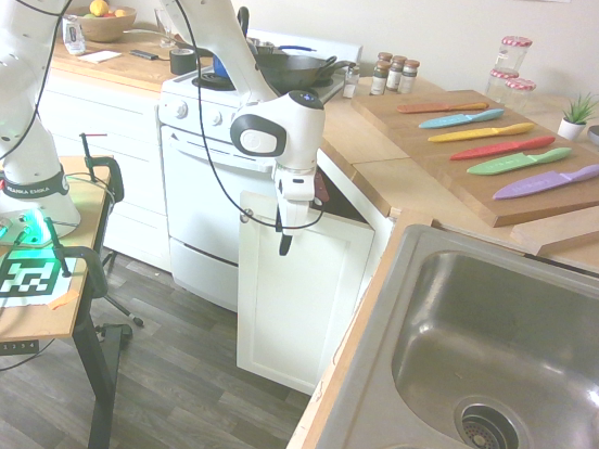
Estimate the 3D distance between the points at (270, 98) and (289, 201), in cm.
21.4
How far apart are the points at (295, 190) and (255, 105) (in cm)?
17.6
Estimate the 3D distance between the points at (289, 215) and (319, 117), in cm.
19.1
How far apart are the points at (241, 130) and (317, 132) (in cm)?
14.1
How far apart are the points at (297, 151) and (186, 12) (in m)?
0.303
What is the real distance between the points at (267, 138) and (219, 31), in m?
0.195
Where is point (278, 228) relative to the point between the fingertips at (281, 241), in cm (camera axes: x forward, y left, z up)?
2.6, 0.6, 3.1
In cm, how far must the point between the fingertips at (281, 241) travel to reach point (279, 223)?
4.5
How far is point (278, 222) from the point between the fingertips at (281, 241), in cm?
4.7
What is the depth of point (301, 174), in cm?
83.8
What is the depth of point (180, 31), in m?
0.708
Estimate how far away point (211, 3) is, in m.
0.672
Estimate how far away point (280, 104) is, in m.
0.779
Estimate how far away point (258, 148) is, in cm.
80.1
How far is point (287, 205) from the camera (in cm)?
82.7
